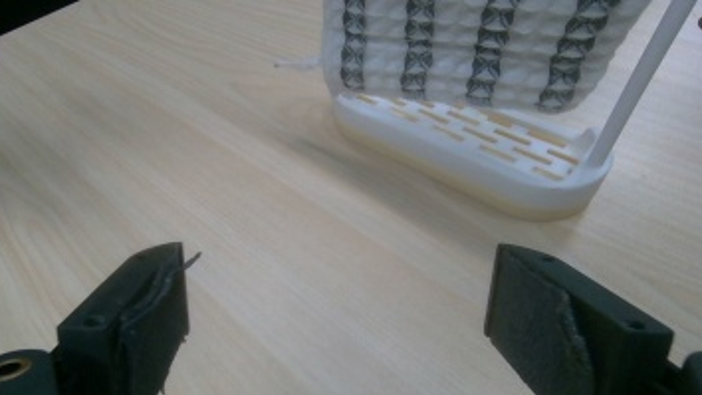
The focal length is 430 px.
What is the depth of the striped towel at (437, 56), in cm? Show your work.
Physical span ≈ 13.4 cm
Opposite edges: (322, 56), (611, 56)
Apparent span = 611 - 322 = 289 px
Distance from the camera = focal length · physical span / apparent span = 430 · 13.4 / 289 = 19.9 cm
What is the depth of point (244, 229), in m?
0.249
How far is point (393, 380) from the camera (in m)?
0.186
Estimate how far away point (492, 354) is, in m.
0.187
